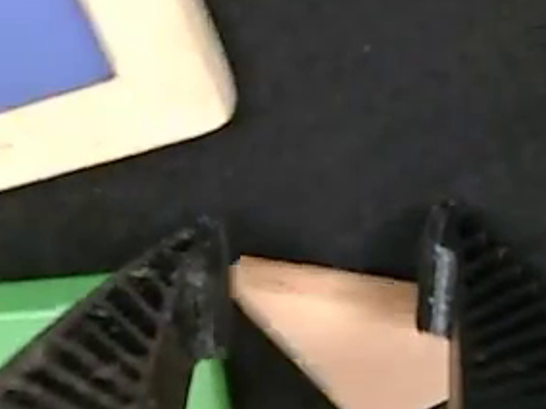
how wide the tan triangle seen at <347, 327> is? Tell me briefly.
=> 0.8 inches wide.
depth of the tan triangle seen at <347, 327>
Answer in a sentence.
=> It's about 5.0 inches away.
